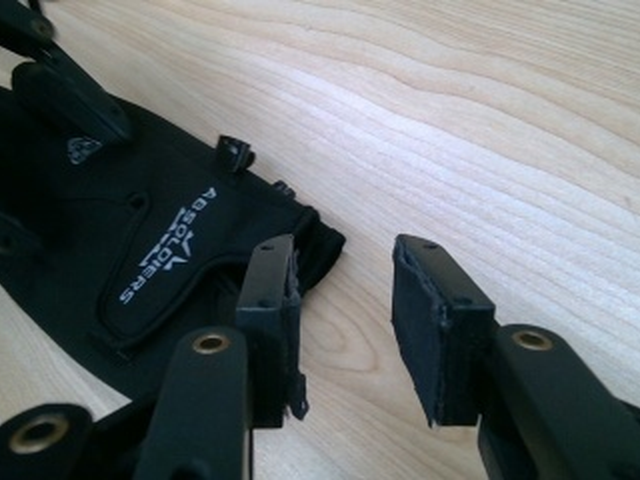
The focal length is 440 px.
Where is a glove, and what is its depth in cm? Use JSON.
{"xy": [151, 215], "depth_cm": 16.6}
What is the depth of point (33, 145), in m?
0.20
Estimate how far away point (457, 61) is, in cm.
19.7
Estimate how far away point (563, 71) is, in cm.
18.3
